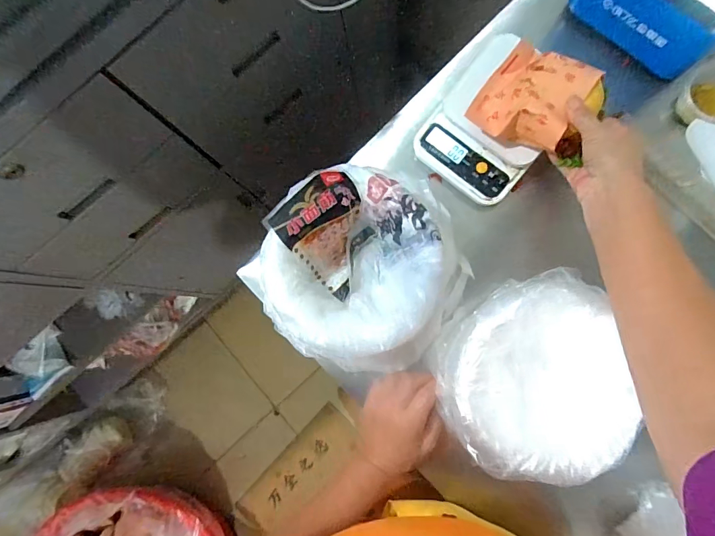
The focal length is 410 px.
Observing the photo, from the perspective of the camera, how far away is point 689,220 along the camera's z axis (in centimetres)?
51.5

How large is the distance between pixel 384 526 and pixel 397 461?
16.1cm

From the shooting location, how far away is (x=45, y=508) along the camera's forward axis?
124.8cm

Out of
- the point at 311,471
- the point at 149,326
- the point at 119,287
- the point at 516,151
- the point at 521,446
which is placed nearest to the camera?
the point at 521,446

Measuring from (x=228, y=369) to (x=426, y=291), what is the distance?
3.742 feet

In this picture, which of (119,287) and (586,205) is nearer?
(586,205)

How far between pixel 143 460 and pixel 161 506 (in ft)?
0.896

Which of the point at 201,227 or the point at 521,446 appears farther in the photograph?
the point at 201,227

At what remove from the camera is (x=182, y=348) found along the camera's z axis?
4.400 feet

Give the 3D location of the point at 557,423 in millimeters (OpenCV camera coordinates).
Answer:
(190, 148, 394)

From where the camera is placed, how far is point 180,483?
4.361ft

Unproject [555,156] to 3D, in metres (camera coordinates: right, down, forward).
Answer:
(0.227, -0.128, 0.474)

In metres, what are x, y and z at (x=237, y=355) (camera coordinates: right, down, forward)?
(-0.402, 0.292, 1.386)

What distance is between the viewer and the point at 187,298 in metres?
1.223

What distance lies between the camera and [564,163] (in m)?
0.467

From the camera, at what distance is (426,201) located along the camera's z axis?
1.580 feet

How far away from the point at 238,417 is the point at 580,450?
3.977 ft

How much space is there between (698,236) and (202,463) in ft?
4.693

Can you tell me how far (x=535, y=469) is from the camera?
0.385 meters

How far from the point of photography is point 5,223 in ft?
1.853

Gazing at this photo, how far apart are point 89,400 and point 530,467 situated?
1344mm

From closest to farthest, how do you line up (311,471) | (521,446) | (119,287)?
(521,446) < (119,287) < (311,471)

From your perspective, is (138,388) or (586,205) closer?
(586,205)
